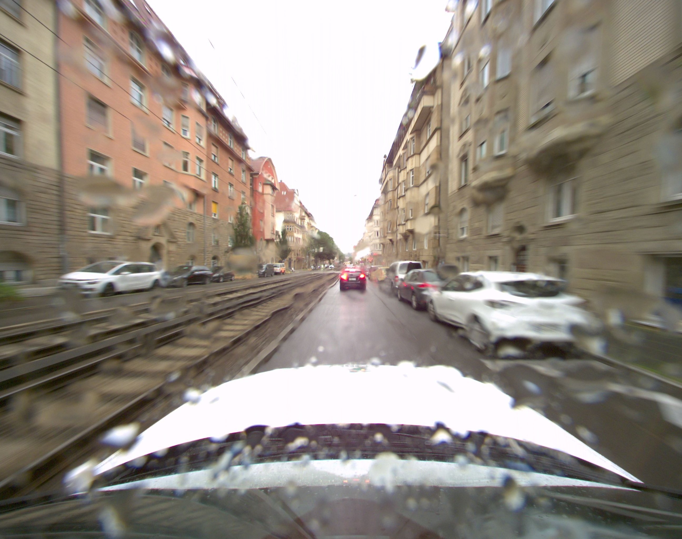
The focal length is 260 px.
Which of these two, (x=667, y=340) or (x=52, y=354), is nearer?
(x=52, y=354)

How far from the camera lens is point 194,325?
6.89 m

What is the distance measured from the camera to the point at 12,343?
5.11m

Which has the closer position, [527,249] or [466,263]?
[527,249]

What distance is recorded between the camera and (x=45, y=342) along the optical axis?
18.0 feet

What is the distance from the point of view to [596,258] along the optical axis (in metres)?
7.09

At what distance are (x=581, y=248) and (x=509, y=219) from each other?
150 inches

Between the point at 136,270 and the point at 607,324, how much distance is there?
1906 cm

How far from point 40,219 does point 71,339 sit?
12.8 metres

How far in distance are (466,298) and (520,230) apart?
7.55 m

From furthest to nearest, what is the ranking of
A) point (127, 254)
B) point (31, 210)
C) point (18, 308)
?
point (127, 254), point (31, 210), point (18, 308)

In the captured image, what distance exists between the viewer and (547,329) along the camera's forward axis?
4093 mm

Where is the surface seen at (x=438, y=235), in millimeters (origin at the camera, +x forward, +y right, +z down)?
(21064, 7657, -2623)

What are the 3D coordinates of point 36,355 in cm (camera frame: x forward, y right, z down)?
(427, -516, 145)

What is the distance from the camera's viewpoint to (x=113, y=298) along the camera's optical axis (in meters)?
11.8

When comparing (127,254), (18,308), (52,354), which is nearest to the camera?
(52,354)

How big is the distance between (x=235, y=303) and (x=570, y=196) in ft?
41.1

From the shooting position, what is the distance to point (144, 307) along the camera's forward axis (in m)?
9.11

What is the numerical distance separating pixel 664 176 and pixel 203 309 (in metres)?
13.1

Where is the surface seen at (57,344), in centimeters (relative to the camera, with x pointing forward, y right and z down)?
(536, -607, 159)

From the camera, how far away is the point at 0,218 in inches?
469

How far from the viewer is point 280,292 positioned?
1538 centimetres

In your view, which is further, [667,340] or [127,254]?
[127,254]
